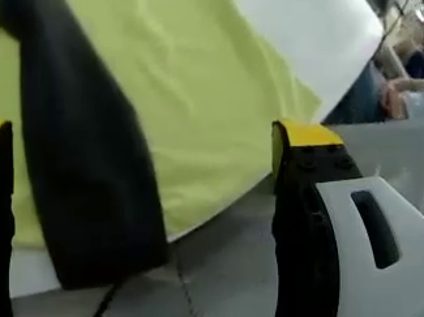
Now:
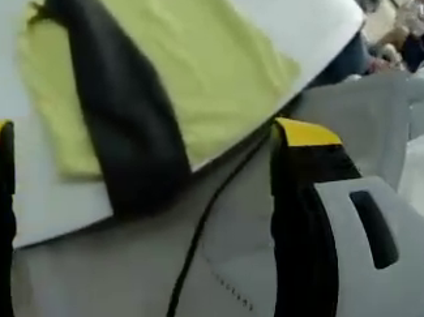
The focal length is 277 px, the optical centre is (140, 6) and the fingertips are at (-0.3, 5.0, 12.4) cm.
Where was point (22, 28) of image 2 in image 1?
out of view
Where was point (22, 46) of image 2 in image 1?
out of view
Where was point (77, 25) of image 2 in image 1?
[31, 38]
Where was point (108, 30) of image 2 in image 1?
[70, 46]
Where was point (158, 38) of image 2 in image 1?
[141, 59]
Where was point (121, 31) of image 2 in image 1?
[88, 48]
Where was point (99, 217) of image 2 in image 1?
[45, 289]
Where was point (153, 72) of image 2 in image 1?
[127, 107]
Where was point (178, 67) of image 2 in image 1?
[162, 100]
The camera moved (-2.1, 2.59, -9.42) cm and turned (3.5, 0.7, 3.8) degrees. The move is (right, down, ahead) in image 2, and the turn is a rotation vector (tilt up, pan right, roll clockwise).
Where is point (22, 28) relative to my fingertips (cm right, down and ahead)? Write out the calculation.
In image 1: out of view, so can't triangulate
Estimated depth ≈ 29.1 cm
Right of the camera ≈ -13.2 cm
Down from the camera ≈ 2.4 cm
Offset = (right, down, depth) - fingertips = (-13.2, 2.4, 29.1) - (-0.3, 5.0, 12.4) = (-12.9, -2.6, 16.7) cm
Is that point where the fingertips would close? no
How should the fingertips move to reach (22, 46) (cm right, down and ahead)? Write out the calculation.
In image 1: out of view, so can't triangulate
Estimated depth ≈ 28.0 cm
Right of the camera ≈ -12.8 cm
Down from the camera ≈ 4.3 cm
Offset = (right, down, depth) - fingertips = (-12.8, 4.3, 28.0) - (-0.3, 5.0, 12.4) = (-12.5, -0.7, 15.6) cm
Is that point where the fingertips would close? no
